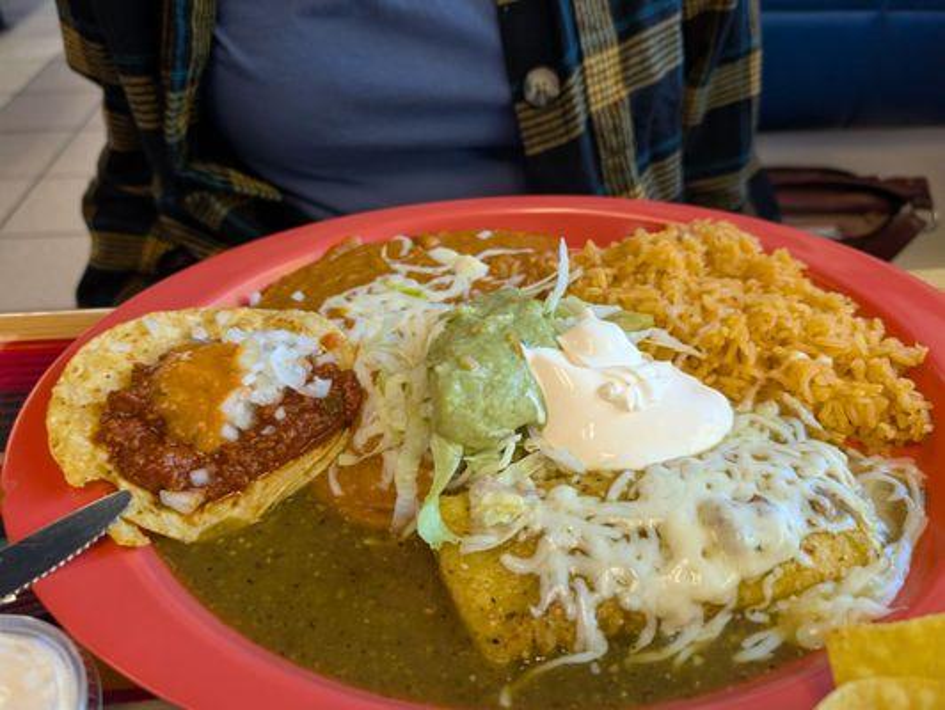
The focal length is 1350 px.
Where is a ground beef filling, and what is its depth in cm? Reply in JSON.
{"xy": [228, 460], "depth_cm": 40.3}
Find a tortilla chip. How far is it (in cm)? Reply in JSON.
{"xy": [118, 370], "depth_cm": 42.9}
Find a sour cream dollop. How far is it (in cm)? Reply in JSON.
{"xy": [620, 402], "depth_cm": 39.6}
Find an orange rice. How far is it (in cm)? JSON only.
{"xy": [762, 329], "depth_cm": 44.3}
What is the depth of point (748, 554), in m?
0.36
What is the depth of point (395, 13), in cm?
50.7
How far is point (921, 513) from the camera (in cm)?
39.9
